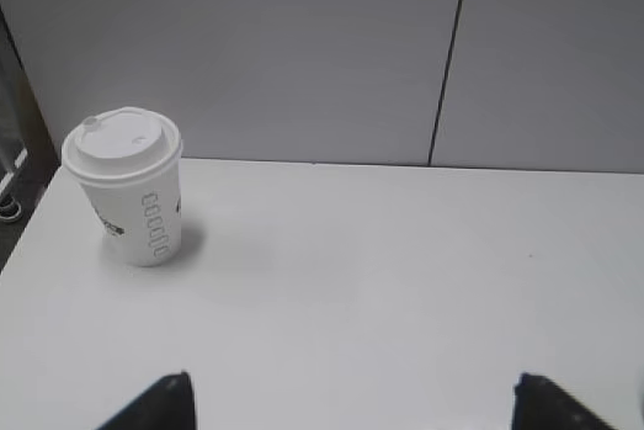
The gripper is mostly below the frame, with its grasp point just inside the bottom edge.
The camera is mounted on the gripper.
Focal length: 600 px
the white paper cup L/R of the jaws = Left
